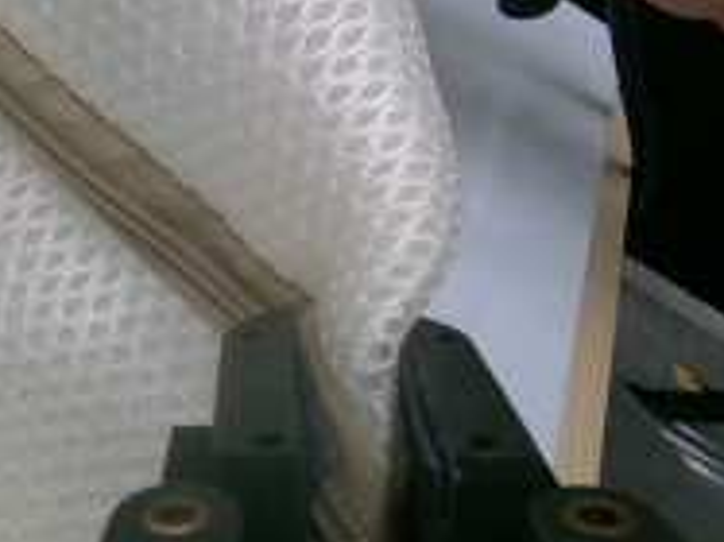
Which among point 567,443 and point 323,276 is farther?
point 567,443

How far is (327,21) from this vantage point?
0.12m

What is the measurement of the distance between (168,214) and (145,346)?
22 millimetres

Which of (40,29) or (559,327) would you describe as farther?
(559,327)

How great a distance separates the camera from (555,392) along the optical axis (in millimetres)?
267

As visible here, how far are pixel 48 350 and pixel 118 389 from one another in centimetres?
1.5

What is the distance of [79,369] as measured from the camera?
0.13 metres

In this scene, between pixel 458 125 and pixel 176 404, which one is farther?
pixel 458 125

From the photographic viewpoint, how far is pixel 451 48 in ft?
1.25

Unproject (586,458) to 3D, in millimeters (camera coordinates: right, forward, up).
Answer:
(66, 255, -56)

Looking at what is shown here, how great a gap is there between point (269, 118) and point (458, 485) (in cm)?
6.5

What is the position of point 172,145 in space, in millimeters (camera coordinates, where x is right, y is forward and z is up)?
(-30, 132, 20)

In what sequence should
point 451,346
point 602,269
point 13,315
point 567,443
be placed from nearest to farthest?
point 451,346 → point 13,315 → point 567,443 → point 602,269

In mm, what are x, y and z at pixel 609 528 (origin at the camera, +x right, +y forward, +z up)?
(20, 71, -21)

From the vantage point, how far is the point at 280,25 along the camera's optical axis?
0.12 meters

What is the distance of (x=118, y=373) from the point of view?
0.413ft

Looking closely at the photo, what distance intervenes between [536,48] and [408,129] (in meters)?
0.33

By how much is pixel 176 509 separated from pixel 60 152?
89mm

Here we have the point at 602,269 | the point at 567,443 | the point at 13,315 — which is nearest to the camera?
the point at 13,315

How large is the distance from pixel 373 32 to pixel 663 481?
30.3 centimetres

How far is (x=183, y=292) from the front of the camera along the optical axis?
13.1 centimetres

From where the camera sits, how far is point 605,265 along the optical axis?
33.1 centimetres

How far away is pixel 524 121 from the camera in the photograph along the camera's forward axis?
0.37m
